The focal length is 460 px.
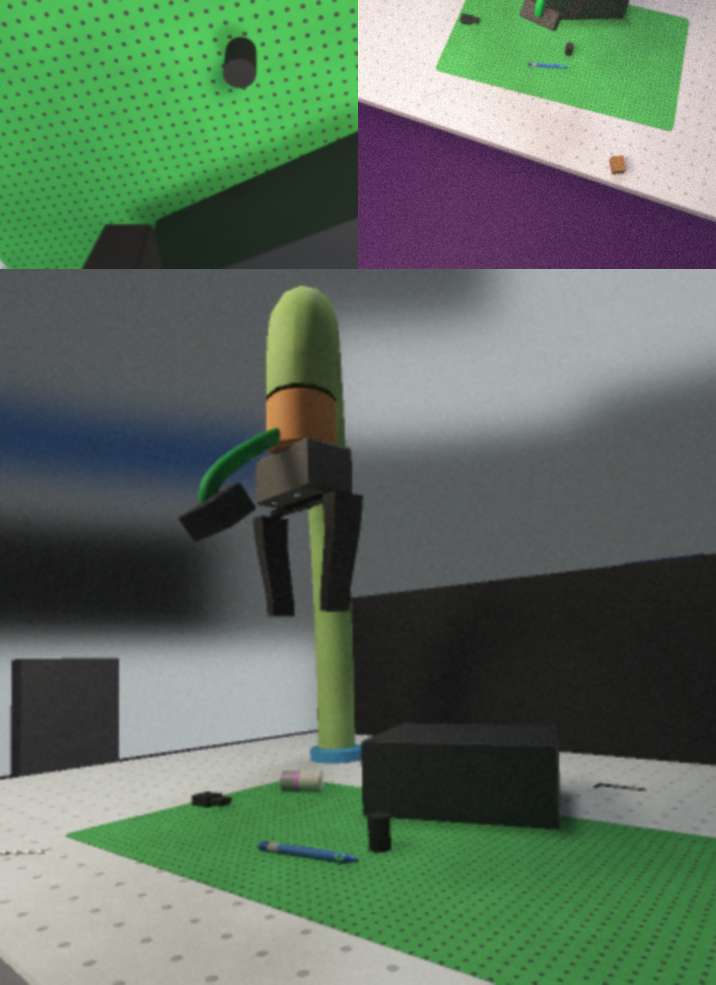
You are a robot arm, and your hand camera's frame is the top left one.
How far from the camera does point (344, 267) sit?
0.934 ft

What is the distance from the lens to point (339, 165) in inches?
11.72

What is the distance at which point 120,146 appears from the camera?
1.152 feet

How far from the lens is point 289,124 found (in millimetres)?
317

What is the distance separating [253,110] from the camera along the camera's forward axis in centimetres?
31.4

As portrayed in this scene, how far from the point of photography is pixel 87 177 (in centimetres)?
37.6
